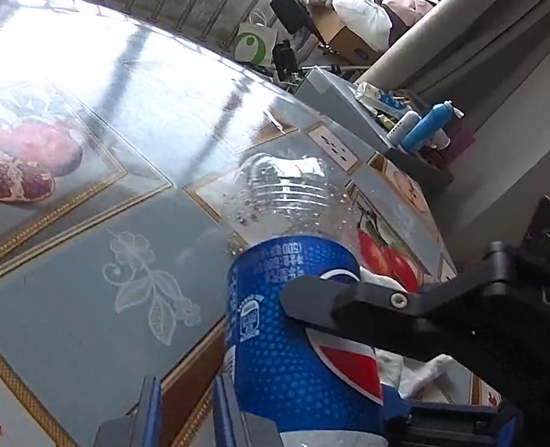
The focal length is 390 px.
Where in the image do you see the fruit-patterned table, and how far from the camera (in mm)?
(56, 281), 141 mm

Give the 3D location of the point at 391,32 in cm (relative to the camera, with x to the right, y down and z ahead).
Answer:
(49.4, -76.0, 137.8)

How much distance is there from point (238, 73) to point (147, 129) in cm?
21.7

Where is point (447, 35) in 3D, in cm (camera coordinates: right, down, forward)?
(64.0, -68.0, 118.6)

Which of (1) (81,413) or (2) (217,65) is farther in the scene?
(2) (217,65)

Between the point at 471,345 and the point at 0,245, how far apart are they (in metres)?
0.178

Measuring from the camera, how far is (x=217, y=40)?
2.074m

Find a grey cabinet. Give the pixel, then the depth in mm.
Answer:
(341, 91), 1045 mm

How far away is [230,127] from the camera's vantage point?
0.322 meters

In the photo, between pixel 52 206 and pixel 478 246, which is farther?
pixel 478 246

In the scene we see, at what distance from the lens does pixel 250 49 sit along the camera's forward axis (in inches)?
76.89

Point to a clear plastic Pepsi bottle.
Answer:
[284, 351]

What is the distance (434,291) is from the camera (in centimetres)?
11.1

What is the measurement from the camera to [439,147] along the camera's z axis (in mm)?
1237

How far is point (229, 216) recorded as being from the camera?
9.50 inches

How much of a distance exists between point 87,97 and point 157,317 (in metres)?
0.170

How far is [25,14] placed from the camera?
0.284m

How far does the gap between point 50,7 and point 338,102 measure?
83.0 centimetres

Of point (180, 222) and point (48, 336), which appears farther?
point (180, 222)

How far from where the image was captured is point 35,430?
0.324ft
